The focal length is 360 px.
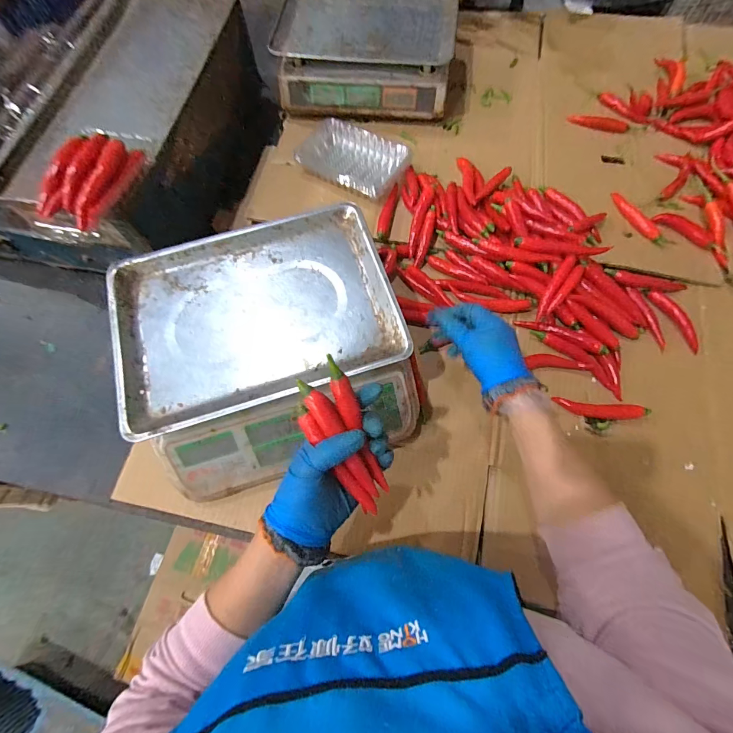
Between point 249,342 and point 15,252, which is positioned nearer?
point 249,342

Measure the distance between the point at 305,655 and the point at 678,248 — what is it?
0.728 m

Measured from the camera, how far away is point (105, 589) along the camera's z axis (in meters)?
1.173

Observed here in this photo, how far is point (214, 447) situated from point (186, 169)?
1.370 feet

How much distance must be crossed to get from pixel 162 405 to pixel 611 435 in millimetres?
575

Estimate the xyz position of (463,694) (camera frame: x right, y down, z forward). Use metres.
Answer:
(0.050, 0.169, 0.187)

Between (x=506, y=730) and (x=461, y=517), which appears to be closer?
(x=506, y=730)

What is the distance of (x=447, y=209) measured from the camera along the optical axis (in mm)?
592

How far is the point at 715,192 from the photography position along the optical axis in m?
0.597

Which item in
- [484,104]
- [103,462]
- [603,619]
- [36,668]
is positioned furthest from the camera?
[36,668]

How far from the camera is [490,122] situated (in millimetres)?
701

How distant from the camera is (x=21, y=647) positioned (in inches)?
42.71

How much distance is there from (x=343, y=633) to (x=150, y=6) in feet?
2.945

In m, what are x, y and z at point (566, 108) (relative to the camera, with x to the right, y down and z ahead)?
(0.386, -0.497, 0.699)

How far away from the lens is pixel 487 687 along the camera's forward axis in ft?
0.616

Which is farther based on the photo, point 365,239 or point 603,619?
point 365,239

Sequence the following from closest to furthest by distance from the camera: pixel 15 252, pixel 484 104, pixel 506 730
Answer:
pixel 506 730, pixel 15 252, pixel 484 104

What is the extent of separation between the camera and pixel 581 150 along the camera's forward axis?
0.663 m

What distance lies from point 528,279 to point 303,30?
625 millimetres

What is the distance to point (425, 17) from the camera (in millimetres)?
657

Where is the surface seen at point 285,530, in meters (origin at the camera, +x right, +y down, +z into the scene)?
(-0.070, 0.142, 0.313)

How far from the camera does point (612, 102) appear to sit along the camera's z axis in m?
0.670

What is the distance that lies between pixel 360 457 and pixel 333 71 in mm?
718
